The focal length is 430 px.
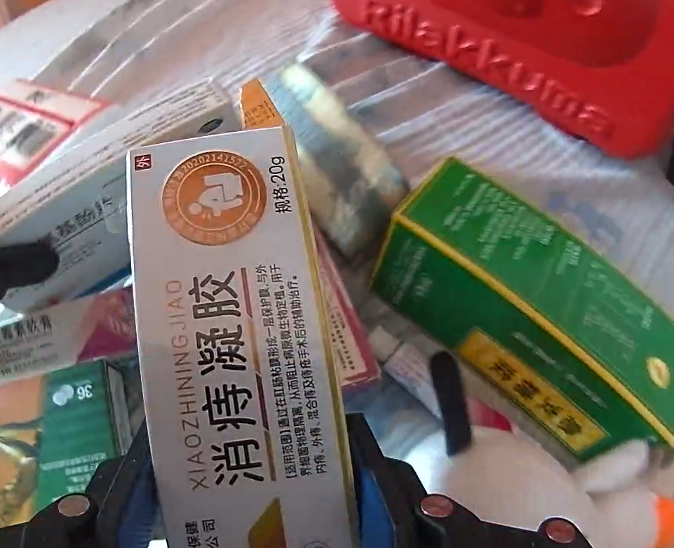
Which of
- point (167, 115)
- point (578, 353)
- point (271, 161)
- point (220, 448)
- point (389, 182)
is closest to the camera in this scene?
point (220, 448)

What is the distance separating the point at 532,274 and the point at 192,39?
29.2 centimetres

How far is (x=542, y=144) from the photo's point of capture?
0.249 meters

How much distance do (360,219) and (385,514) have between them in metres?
0.122

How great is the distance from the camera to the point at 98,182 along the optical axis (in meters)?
0.136

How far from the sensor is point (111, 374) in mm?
151

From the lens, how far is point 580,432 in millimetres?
146

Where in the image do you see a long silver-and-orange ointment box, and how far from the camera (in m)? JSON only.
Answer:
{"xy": [244, 364], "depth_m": 0.092}

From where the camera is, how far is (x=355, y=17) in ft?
0.965

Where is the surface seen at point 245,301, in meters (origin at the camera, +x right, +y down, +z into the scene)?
(-0.020, 0.006, 0.096)

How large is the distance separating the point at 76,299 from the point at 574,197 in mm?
267

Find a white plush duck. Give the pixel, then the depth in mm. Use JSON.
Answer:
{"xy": [567, 504], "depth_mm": 134}

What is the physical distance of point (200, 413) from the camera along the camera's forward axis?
3.37 inches

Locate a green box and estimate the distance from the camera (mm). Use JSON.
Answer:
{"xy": [538, 308], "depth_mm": 135}

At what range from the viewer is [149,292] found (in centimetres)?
9.1

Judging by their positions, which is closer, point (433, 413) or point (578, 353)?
point (578, 353)

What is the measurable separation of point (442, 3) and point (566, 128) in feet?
0.383

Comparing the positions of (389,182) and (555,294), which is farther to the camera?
(389,182)

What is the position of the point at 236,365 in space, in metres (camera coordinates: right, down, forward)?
(-0.022, 0.020, 0.091)

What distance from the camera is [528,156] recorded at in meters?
0.241
